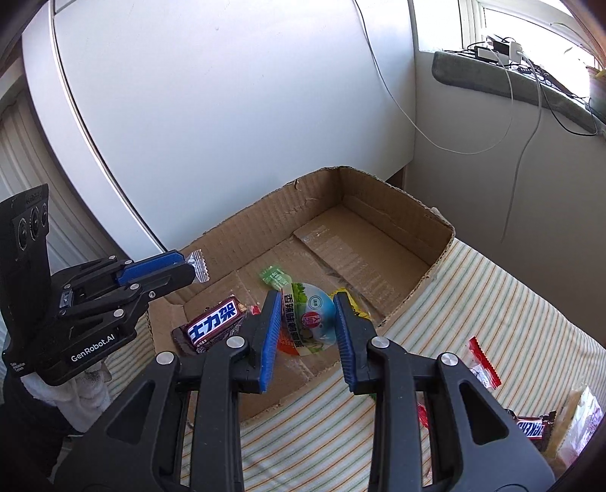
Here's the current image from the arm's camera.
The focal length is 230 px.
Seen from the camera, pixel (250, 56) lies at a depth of 8.1 inches.
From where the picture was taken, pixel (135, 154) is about 7.2 inches away.
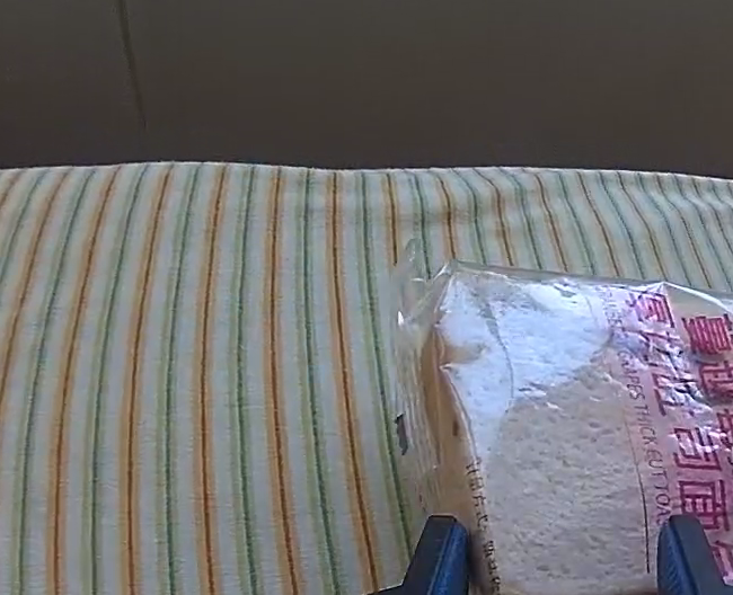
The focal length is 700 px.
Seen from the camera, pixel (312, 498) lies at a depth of 6.4 inches.
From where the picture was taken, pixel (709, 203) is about 10.1 inches away.
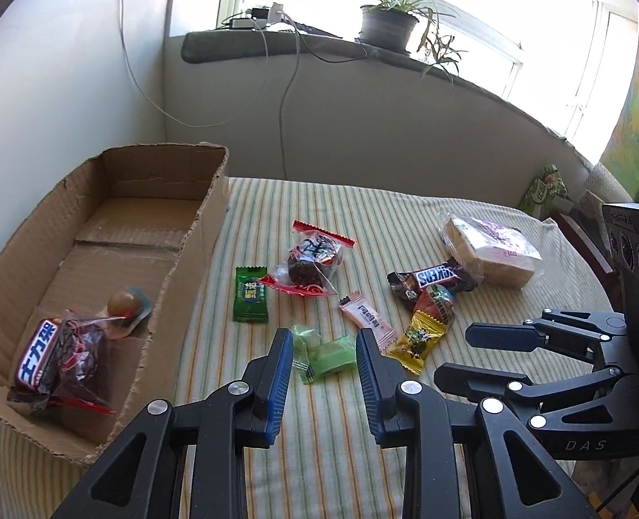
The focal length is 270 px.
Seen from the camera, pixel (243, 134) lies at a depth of 22.5 inches.
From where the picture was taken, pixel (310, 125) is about 22.7 inches away.
